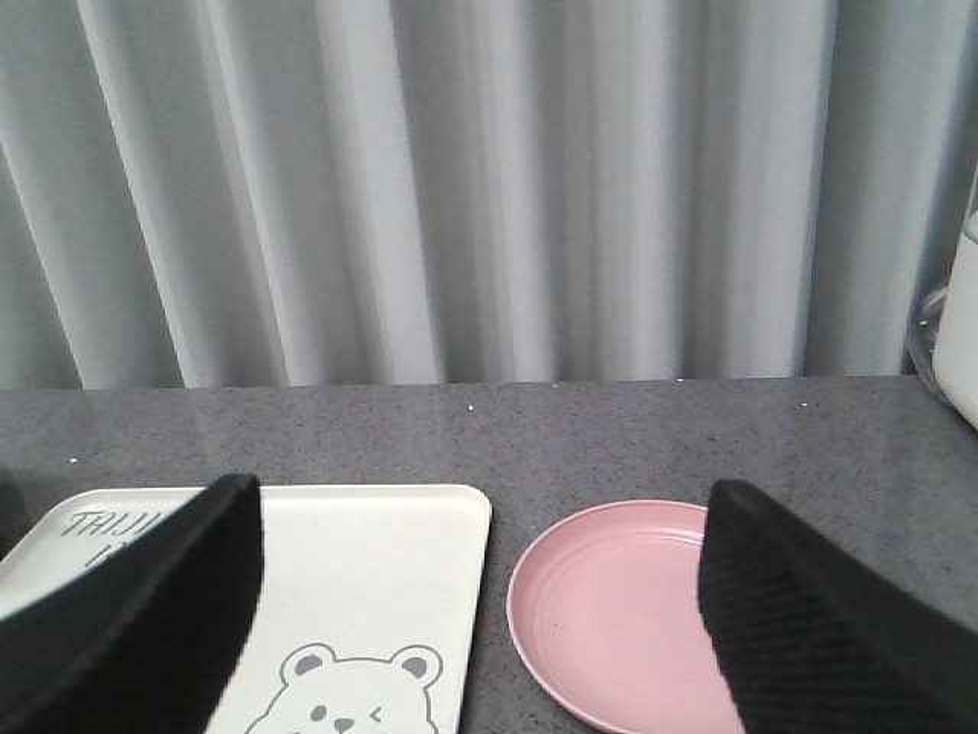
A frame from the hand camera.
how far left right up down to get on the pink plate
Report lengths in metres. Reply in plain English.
Relative to where the gripper currently aims, the pink plate lies 0.078 m to the right and 0.275 m down.
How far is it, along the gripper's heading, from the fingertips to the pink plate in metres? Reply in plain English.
Along the gripper's pointing direction, the pink plate lies ahead of the fingertips by 0.291 m.
